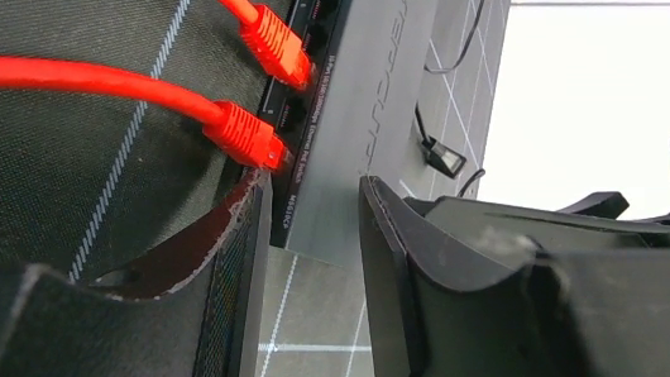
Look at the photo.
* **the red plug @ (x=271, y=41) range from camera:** 15 centimetres
